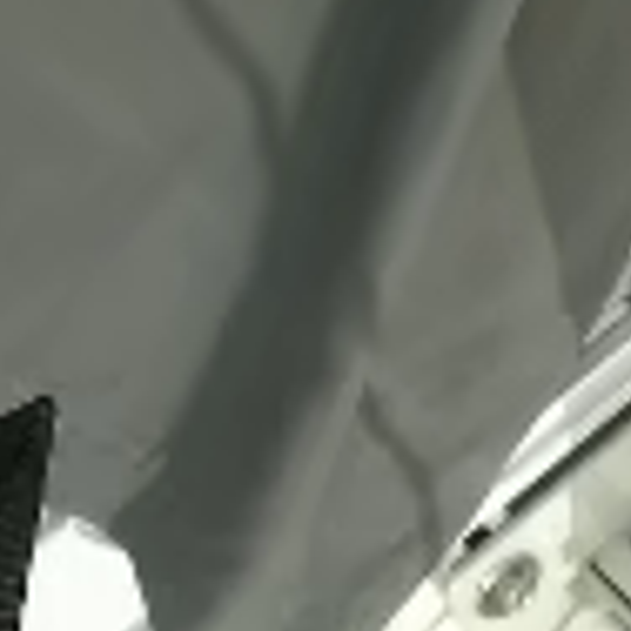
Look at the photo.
Depth order question: does the point at column 560, row 533 come after the point at column 130, row 533 going away from the camera? Yes
Depth order question: does the point at column 419, row 419 come after the point at column 285, row 151 going away from the camera? Yes
Range to the point at column 432, row 271? Answer in millimetres. Number only. 336
